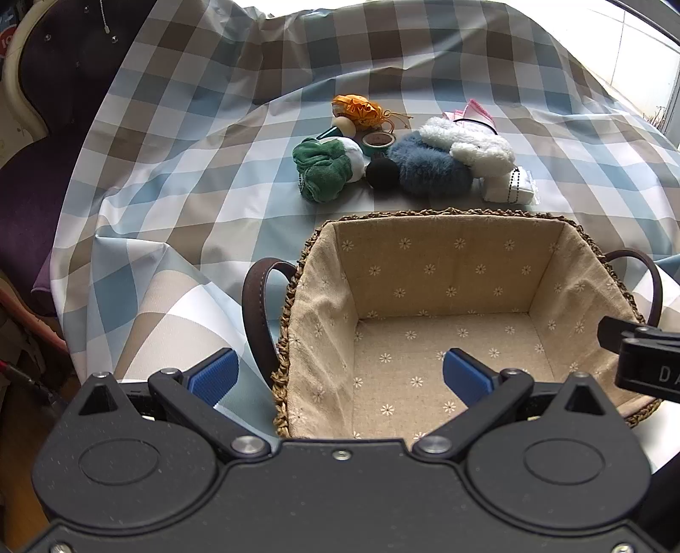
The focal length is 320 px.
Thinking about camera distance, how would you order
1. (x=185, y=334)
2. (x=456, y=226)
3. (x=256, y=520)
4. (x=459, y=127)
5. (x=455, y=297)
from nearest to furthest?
1. (x=256, y=520)
2. (x=185, y=334)
3. (x=456, y=226)
4. (x=455, y=297)
5. (x=459, y=127)

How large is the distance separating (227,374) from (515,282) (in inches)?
9.93

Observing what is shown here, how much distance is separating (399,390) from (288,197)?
25.0 cm

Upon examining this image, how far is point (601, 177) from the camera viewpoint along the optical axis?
0.35 meters

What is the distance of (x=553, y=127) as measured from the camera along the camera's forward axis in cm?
42.9

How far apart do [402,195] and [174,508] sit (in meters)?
0.35

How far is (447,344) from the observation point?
0.26m

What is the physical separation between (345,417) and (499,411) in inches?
5.88

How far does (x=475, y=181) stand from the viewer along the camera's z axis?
1.148 feet

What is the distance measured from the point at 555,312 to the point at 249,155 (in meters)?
0.44

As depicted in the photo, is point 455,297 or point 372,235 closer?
point 372,235

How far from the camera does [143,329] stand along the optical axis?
0.555 feet

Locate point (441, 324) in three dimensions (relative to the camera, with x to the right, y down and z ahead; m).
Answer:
(0.087, 0.041, 0.271)

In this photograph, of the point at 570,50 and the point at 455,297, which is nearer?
the point at 455,297

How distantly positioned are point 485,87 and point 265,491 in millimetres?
688

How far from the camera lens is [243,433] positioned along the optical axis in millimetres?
64

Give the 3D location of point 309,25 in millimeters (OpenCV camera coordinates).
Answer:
(-69, -511, 490)

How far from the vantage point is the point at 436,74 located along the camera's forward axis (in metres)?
0.50

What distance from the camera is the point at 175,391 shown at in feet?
0.26

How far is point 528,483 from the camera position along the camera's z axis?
0.139 feet

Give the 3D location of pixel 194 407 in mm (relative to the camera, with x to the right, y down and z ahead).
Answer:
(-39, 34, 73)

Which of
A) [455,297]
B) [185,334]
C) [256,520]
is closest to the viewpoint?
[256,520]

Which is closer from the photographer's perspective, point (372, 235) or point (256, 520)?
point (256, 520)
